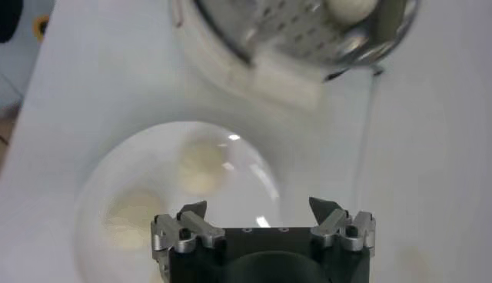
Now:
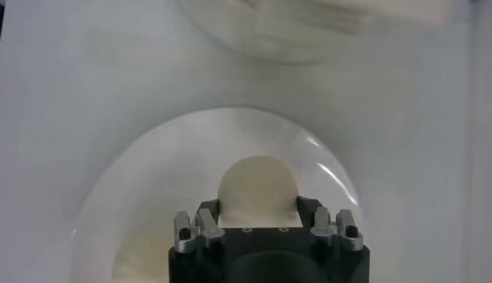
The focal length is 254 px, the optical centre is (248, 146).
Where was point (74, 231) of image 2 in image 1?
[72, 189]
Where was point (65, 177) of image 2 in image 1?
[72, 151]
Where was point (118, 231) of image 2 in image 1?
[104, 193]
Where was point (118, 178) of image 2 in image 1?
[112, 157]
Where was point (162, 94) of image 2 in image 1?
[150, 106]
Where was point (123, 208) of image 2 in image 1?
[111, 178]
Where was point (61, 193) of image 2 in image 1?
[67, 161]
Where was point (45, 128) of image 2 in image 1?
[63, 115]
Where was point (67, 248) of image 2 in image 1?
[65, 200]
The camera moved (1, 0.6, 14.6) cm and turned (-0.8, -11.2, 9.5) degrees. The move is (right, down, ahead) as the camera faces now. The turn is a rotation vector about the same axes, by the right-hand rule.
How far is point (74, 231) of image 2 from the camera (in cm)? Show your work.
In image 1: (72, 189)
Lens distortion: small
Without the rotation = (72, 189) rotated by (0.8, 11.2, -9.5) degrees = (145, 203)
Parallax in x = 145 − 74 = 71 px
Pixels from centre = 145 − 248 = -103 px
Depth = (focal length × move right − pixels from centre × move ahead) ÷ parallax = (254 × 1 − (-103) × 14.6) ÷ 71 = (254 − (-1503.8)) ÷ 71 = 1757.8 ÷ 71 = 24.8 cm
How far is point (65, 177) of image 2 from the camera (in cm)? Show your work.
In image 1: (72, 151)
Lens distortion: small
Without the rotation = (72, 151) rotated by (0.8, 11.2, -9.5) degrees = (140, 169)
Parallax in x = 140 − 65 = 75 px
Pixels from centre = 140 − 248 = -108 px
Depth = (focal length × move right − pixels from centre × move ahead) ÷ parallax = (254 × 1 − (-108) × 14.6) ÷ 75 = (254 − (-1576.8)) ÷ 75 = 1830.8 ÷ 75 = 24.4 cm
